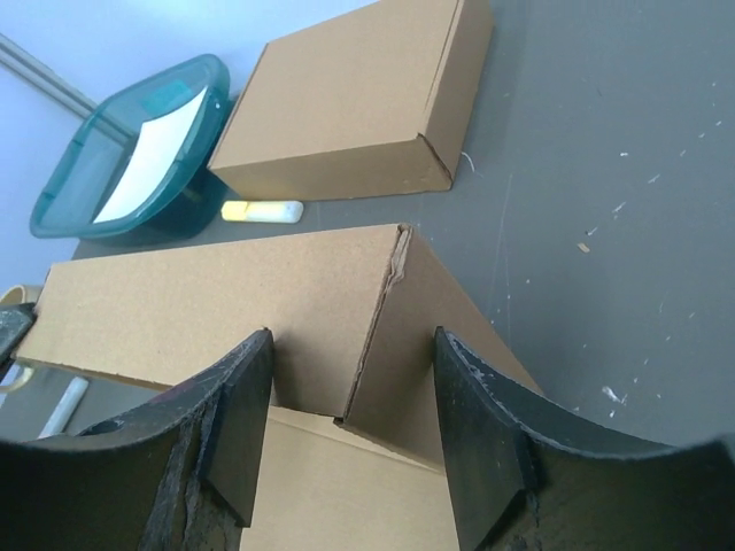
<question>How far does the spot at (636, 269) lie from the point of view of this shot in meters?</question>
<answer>0.269 metres</answer>
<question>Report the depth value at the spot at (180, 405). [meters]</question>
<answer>0.085 metres</answer>
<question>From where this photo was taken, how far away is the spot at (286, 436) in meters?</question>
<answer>0.352 metres</answer>
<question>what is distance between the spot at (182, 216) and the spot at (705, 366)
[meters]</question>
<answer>0.499 metres</answer>
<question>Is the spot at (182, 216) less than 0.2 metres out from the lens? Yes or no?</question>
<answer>no</answer>
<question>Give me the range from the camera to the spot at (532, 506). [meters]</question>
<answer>0.066 metres</answer>
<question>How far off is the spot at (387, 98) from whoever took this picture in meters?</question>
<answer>0.365 metres</answer>
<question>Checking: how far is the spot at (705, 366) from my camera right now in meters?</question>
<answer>0.231 metres</answer>
